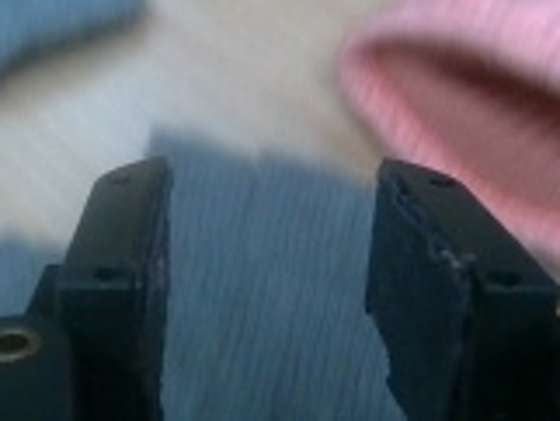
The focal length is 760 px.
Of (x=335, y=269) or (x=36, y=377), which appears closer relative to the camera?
(x=36, y=377)

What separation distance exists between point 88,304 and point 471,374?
38mm

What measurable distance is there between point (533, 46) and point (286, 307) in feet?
0.230

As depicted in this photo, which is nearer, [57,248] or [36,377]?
[36,377]

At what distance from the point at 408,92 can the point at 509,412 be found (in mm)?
106

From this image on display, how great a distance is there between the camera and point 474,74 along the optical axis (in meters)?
0.167

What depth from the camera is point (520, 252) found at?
0.081 meters

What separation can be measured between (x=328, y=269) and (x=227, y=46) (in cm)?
6.9

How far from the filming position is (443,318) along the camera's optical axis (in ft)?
0.264

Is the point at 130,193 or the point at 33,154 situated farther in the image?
the point at 33,154

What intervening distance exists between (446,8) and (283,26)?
5.5cm

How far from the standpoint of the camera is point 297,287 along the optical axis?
0.160 m

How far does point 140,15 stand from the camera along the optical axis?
0.198m

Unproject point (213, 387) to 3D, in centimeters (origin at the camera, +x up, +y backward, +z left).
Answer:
(-3.4, -14.7, 1.3)

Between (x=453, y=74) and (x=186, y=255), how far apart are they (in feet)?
0.229

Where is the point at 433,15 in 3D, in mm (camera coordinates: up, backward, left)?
(41, -160, -31)

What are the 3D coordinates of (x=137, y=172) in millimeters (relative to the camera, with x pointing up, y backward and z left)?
(5, -99, 19)

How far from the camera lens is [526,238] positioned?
0.547ft

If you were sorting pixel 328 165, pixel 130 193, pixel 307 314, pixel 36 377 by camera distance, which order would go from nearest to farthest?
pixel 36 377
pixel 130 193
pixel 307 314
pixel 328 165

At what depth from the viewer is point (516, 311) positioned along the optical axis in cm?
7.5

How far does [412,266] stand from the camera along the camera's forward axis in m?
0.089

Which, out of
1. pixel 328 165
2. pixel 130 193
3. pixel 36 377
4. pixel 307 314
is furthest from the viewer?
pixel 328 165

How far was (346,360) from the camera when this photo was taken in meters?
0.154
